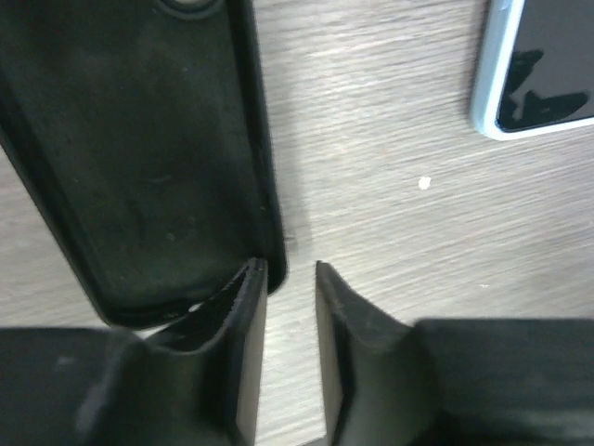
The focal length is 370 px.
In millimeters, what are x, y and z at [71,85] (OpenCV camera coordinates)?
(-65, -40, 104)

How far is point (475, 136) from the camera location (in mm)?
159

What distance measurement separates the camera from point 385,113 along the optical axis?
5.56 inches

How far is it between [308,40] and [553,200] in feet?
0.538

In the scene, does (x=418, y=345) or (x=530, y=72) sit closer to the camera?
(x=418, y=345)

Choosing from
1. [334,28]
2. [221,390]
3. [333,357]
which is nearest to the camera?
[221,390]

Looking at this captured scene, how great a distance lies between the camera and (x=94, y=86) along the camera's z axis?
10.5cm

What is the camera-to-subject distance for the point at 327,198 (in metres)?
0.154

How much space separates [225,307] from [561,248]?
22.4 cm

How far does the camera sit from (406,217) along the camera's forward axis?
172 mm

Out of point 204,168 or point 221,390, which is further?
point 204,168

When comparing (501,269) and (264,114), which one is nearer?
(264,114)

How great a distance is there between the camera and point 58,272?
0.446 ft

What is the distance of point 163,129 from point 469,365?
112mm

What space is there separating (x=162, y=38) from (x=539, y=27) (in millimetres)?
128

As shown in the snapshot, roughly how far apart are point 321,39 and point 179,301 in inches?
4.53

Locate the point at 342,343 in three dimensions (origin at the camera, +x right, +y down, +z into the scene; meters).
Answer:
(0.009, 0.023, 0.072)

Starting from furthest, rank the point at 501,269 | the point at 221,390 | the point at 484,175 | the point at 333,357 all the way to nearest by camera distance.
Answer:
the point at 501,269, the point at 484,175, the point at 333,357, the point at 221,390

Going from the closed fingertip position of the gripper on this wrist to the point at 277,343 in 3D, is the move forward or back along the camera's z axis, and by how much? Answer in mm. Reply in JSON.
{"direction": "forward", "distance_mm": 43}

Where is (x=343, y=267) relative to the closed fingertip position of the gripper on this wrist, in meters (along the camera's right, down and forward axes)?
(0.026, 0.002, 0.028)

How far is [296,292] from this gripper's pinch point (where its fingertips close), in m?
0.031

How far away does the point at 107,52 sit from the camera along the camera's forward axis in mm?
102

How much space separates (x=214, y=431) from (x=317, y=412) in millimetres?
195

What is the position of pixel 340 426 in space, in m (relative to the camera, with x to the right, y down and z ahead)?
(0.009, 0.043, 0.077)

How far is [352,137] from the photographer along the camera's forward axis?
0.143 meters

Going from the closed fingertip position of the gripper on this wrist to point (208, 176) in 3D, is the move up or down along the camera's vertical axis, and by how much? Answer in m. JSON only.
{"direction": "up", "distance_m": 0.036}

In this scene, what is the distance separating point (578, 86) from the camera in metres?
0.147
